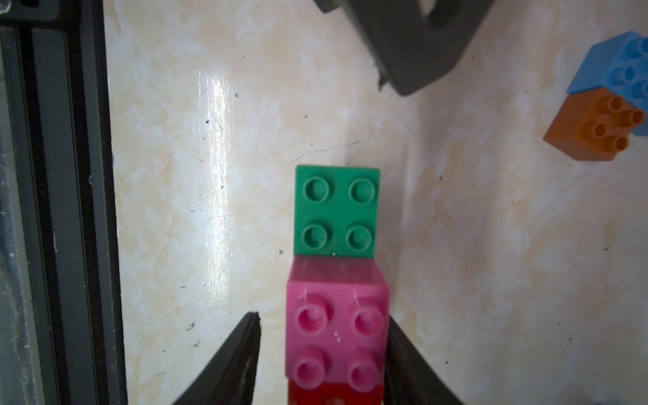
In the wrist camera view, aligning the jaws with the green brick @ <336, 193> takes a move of 0.01 meters right and 0.05 meters up.
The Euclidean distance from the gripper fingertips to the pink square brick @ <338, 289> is 0.04 meters.
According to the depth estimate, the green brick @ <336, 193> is 0.08 meters from the camera.
